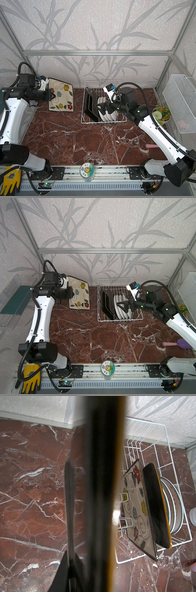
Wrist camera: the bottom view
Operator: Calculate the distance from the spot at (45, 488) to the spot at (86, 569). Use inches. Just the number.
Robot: 13.6
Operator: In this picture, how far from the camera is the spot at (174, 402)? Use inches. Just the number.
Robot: 19.2
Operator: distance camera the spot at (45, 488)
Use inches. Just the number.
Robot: 14.2
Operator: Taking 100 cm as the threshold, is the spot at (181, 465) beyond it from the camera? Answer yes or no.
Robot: No
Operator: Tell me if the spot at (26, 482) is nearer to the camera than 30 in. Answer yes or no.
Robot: Yes
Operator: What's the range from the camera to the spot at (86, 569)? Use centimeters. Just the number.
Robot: 7.1
